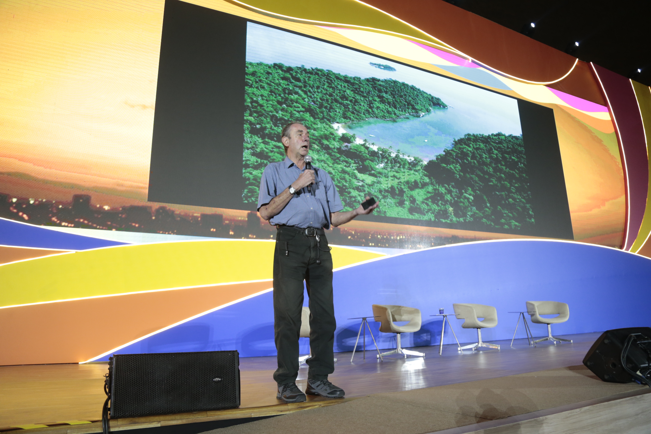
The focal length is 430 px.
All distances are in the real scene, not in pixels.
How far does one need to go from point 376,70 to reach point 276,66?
5.06 feet

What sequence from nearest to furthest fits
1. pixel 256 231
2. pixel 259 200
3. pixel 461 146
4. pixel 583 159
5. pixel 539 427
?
1. pixel 539 427
2. pixel 259 200
3. pixel 256 231
4. pixel 461 146
5. pixel 583 159

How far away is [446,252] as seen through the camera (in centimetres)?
622

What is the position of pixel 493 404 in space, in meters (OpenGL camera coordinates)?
(0.79, -0.88, -2.03)

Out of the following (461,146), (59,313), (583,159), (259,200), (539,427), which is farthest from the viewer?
(583,159)

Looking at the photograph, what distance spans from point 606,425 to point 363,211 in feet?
4.97

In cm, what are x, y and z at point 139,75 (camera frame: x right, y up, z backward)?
(-195, 149, -454)

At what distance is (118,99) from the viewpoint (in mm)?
4398

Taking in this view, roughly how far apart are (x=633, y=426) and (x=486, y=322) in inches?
145

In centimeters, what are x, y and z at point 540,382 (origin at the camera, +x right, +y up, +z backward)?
(129, -99, -259)

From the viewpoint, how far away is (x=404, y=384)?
110 inches

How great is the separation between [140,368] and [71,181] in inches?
121

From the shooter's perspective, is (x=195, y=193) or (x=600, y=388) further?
(x=195, y=193)

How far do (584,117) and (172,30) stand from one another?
7462 millimetres

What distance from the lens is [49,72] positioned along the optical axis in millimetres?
4168

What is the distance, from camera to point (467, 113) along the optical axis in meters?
6.79

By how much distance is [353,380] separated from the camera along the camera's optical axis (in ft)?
10.2

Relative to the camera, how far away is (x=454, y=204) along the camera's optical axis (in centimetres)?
638

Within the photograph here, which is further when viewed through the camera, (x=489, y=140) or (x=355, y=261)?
(x=489, y=140)

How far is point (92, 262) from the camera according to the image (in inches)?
162

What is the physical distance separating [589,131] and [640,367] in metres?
7.14

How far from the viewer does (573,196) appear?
25.2 ft

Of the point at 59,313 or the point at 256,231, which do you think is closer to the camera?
the point at 59,313
